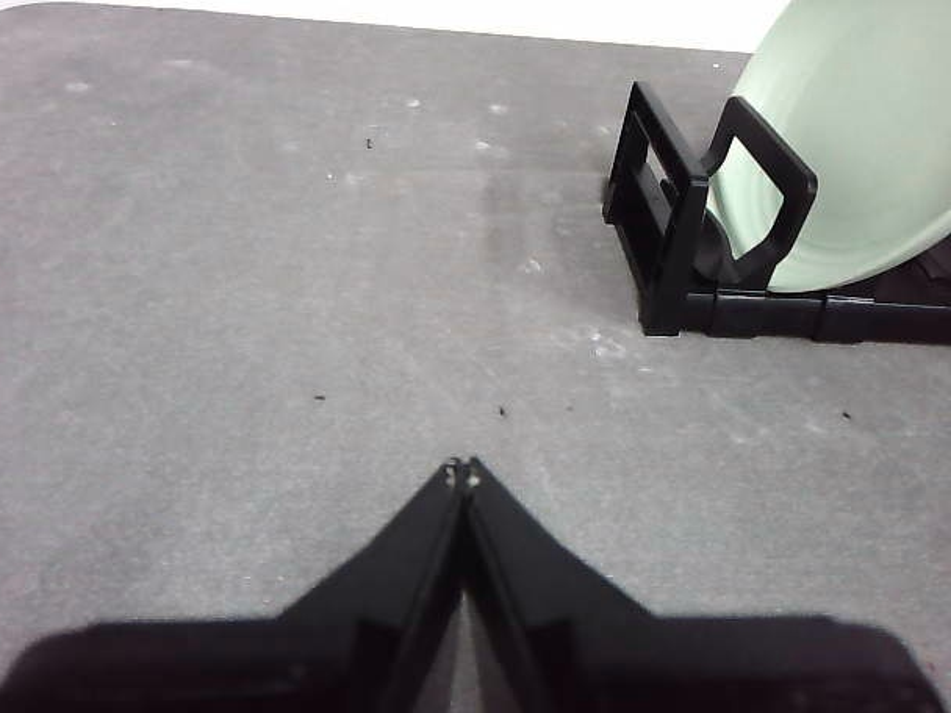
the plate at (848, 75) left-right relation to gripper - right
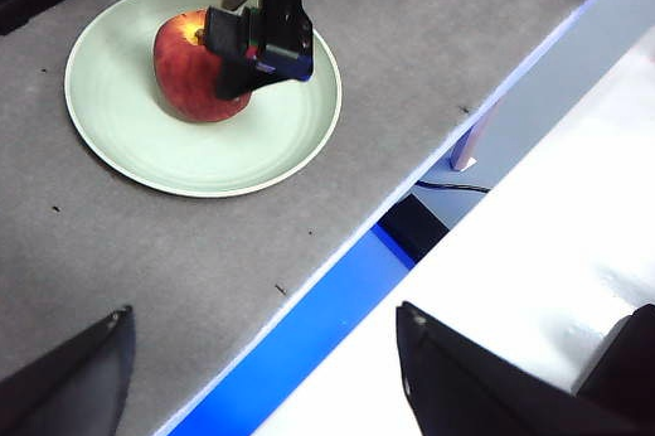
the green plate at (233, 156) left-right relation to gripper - left
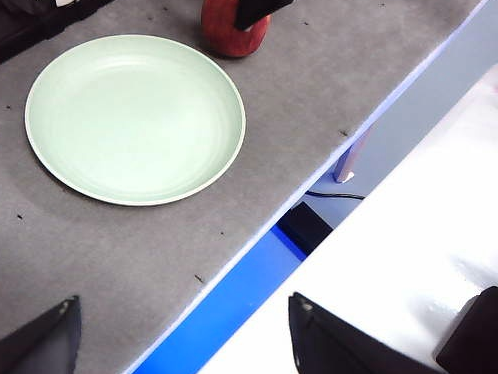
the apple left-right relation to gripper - right
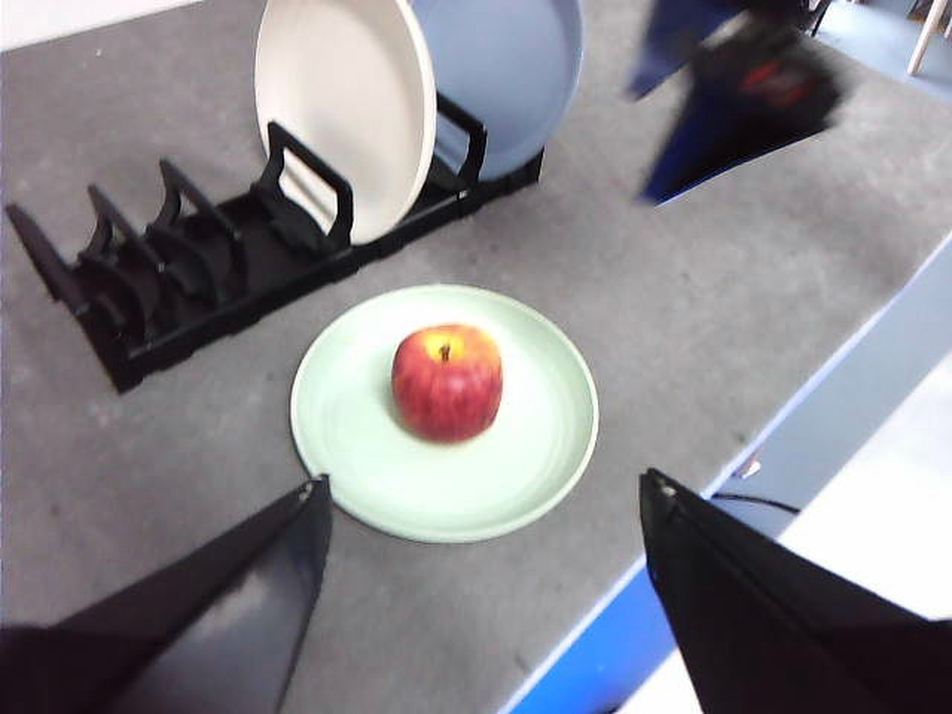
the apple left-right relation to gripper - left
